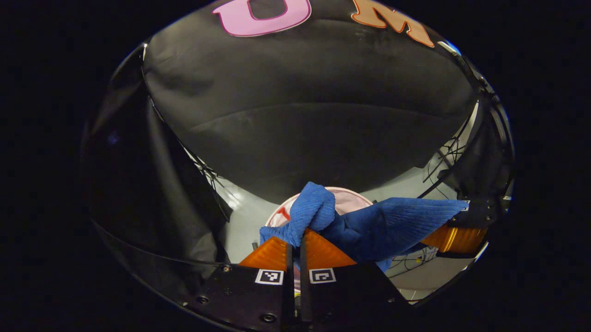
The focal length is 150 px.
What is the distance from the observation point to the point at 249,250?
2.298 ft

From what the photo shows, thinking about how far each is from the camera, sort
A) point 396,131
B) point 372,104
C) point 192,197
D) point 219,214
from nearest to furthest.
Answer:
point 372,104 < point 396,131 < point 192,197 < point 219,214

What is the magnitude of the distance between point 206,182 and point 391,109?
2.956 feet

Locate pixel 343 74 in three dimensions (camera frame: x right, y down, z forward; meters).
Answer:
(0.132, -0.295, 0.312)

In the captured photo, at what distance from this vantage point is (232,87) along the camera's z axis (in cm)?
34.6

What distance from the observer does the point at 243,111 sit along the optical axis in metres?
0.416

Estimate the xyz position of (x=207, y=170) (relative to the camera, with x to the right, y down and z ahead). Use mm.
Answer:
(-460, 10, 678)

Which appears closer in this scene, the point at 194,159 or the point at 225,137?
the point at 225,137

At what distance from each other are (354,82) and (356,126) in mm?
176

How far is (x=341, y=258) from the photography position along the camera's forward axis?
83 millimetres

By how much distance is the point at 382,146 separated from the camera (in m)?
0.513

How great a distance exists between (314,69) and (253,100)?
0.673 feet

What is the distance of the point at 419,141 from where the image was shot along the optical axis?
0.468m

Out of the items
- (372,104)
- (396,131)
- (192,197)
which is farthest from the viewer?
(192,197)

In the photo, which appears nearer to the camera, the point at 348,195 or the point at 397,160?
the point at 348,195

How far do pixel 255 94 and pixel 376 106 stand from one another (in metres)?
0.380

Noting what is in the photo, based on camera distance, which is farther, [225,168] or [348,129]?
[225,168]

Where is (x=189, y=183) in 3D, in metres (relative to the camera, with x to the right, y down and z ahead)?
(-0.487, 0.076, 0.551)

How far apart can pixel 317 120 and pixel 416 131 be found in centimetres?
41.1

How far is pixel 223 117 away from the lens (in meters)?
0.422

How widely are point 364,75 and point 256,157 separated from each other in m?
0.508

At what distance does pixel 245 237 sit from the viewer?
75.1 centimetres

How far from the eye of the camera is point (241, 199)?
2.989ft
